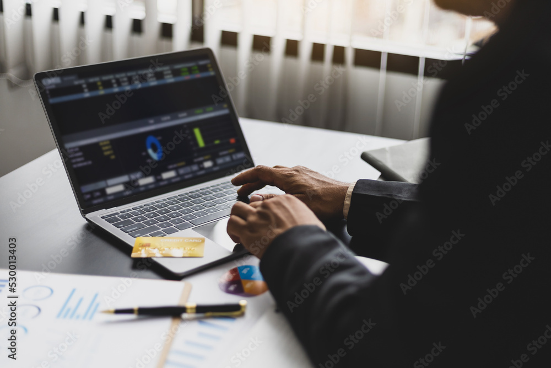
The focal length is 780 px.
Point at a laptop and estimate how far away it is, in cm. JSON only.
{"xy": [150, 147], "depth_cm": 104.3}
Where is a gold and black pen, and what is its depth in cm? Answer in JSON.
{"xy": [185, 310], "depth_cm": 80.3}
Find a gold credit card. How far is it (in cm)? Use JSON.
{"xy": [168, 247], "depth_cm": 89.6}
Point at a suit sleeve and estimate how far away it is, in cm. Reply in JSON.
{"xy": [378, 214], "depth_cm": 96.3}
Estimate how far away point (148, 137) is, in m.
1.044
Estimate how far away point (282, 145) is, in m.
1.247
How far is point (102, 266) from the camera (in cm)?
87.5
